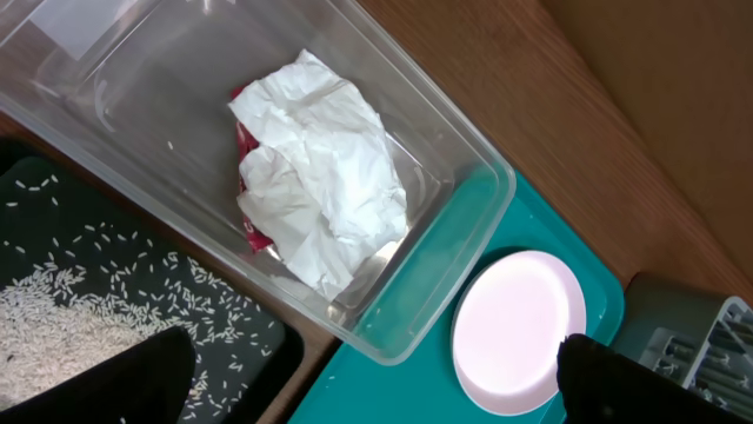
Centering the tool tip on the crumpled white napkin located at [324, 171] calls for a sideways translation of four centimetres left.
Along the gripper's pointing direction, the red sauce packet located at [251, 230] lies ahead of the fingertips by nineteen centimetres.
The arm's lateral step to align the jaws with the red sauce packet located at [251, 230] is ten centimetres left.
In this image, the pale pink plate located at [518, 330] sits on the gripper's right.
